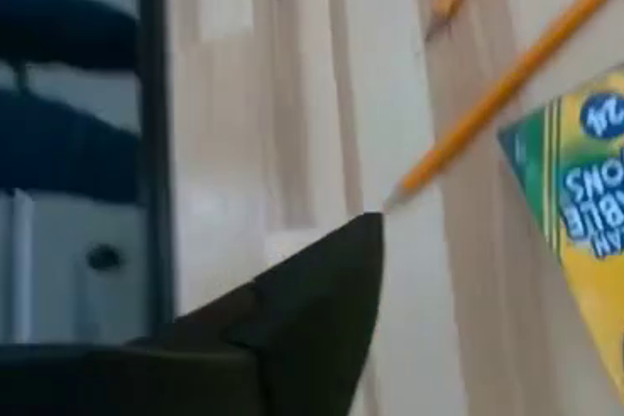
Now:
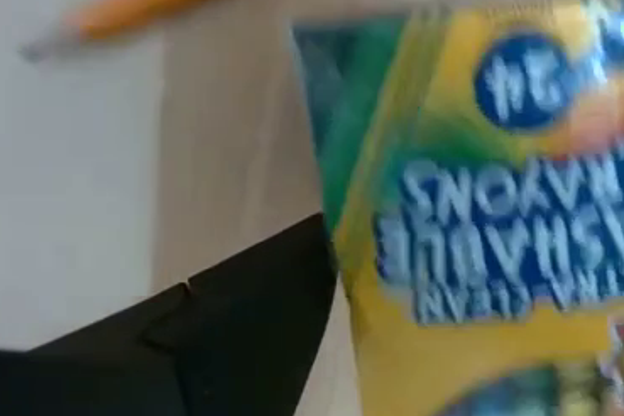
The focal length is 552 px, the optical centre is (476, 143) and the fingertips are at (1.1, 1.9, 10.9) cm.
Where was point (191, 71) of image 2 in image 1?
[456, 195]
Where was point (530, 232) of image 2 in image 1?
out of view
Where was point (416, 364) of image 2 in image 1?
[608, 285]
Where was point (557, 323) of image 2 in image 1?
out of view
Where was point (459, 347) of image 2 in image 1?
out of view
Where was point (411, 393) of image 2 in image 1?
[610, 300]
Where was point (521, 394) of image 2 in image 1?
out of view
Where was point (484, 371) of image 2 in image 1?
out of view
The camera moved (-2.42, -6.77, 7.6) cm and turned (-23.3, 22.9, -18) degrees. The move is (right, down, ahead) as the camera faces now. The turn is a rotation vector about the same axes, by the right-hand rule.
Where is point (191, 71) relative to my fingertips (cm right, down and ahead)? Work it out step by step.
Same point in image 1: (456, 195)
Lens distortion: small
Without the rotation = (456, 195) rotated by (23.3, -22.9, 18) degrees = (233, -92)
Parallax in y = -92 - 71 = -163 px
Pixels from centre = -92 - 143 = -235 px
Depth = (focal length · move down - pixels from centre · move ahead) / parallax = (552 · (-6.77) - (-235) · 7.6) / (-163) = (-3737.04 - (-1786)) / (-163) = -1951.04 / (-163) = 12.0 cm
Right of the camera = (x - centre x) · depth / focal length = (191 - 476) · 12.0 / 552 = -6.2 cm
Down from the camera = (y - centre y) · depth / focal length = (71 - 143) · 12.0 / 552 = -1.6 cm
Offset = (right, down, depth) - fingertips = (-6.2, -1.6, 12.0) - (1.1, 1.9, 10.9) = (-7.3, -3.5, 1.1) cm
If I closed now, would that point be between the fingertips? no
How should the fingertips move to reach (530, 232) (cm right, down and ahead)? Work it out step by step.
Same point in image 1: out of view, so can't triangulate
Depth by eye ≈ 8.8 cm
Right of the camera = (x - centre x) · depth / focal length = (530 - 476) · 8.8 / 552 = 0.9 cm
Down from the camera = (y - centre y) · depth / focal length = (232 - 143) · 8.8 / 552 = 1.4 cm
Offset = (right, down, depth) - fingertips = (0.9, 1.4, 8.8) - (1.1, 1.9, 10.9) = (-0.2, -0.5, -2.1) cm
If I closed now, would that point be between the fingertips? maybe
